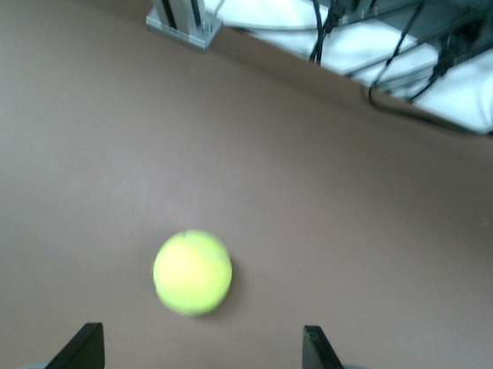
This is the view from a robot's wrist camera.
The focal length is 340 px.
Input: How far apart are the jaw tips and the tennis ball seen at x=192, y=272?
Output: Distance from the fingertips to the tennis ball seen at x=192, y=272: 10.0 cm.
